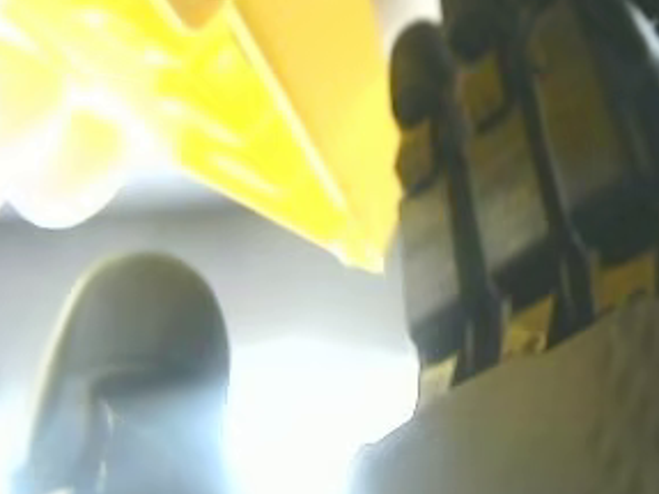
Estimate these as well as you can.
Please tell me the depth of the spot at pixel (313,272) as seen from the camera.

Around 449 mm.

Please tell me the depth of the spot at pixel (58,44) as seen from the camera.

Around 217 mm.

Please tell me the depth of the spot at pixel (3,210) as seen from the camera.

Around 480 mm.

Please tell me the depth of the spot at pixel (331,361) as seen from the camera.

Around 437 mm.

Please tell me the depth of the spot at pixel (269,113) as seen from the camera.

Around 199 mm.

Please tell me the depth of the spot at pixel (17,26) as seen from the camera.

Around 209 mm.

